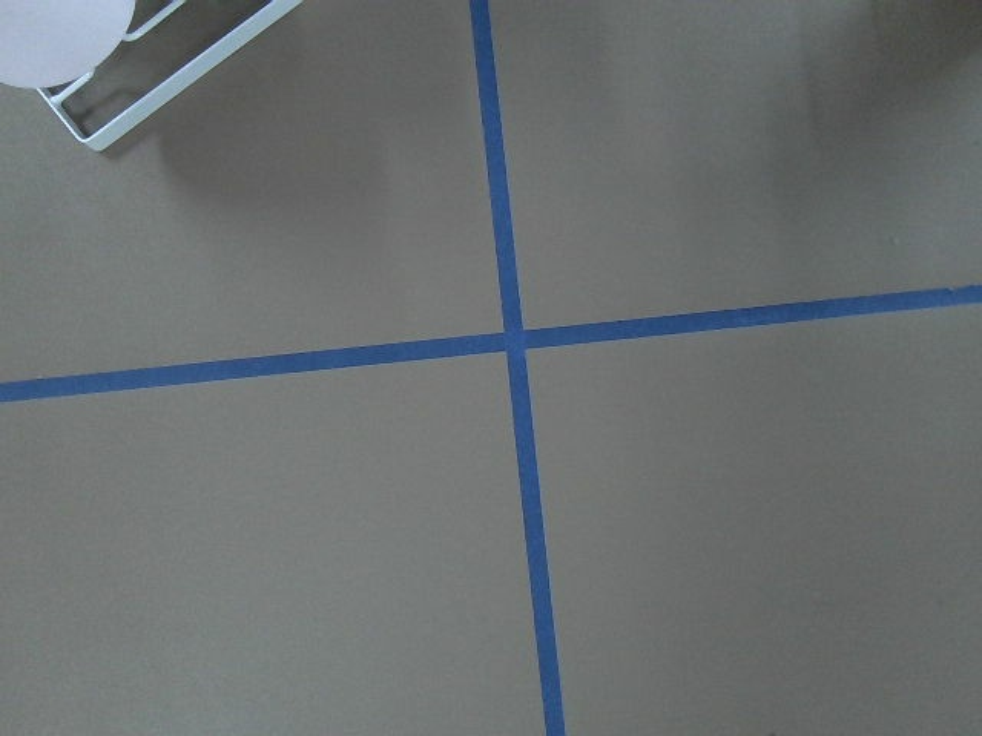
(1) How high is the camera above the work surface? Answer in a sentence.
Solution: The camera is at 36.8 cm.
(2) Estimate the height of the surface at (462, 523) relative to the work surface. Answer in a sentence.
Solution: It's 0.0 cm up.
